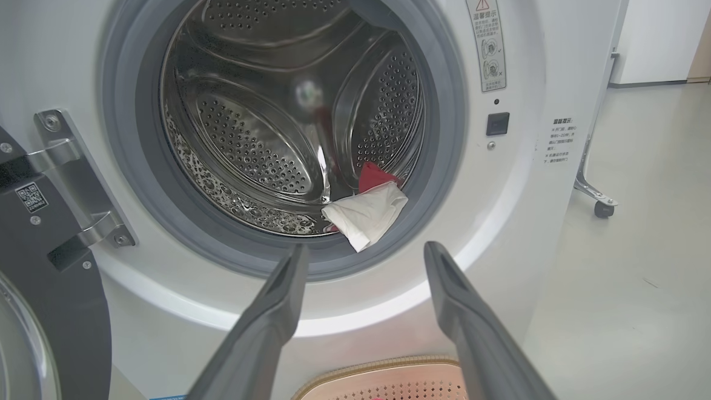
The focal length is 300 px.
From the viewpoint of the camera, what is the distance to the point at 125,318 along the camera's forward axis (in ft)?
1.17

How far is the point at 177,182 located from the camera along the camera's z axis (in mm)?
319

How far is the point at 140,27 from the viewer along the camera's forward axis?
23.1cm

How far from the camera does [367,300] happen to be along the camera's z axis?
15.29 inches

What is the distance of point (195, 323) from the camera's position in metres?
0.37

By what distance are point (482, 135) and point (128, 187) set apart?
361mm

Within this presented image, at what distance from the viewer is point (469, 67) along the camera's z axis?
10.78 inches

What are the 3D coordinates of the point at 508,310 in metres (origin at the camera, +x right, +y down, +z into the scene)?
(0.215, 0.154, 0.399)

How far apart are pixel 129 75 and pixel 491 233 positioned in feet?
1.28

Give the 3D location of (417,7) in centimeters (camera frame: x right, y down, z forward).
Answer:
(5.1, -15.8, 24.9)

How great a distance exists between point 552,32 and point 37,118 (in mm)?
444

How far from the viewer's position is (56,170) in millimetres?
255

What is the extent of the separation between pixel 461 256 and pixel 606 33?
25.9 centimetres

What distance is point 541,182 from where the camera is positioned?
32.3 cm

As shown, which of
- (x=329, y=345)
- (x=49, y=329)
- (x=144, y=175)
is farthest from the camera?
(x=329, y=345)

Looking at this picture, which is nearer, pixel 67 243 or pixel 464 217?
pixel 67 243

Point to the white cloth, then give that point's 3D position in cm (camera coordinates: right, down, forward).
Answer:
[367, 214], at (1.4, 1.8, 34.4)

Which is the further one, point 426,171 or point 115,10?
point 426,171
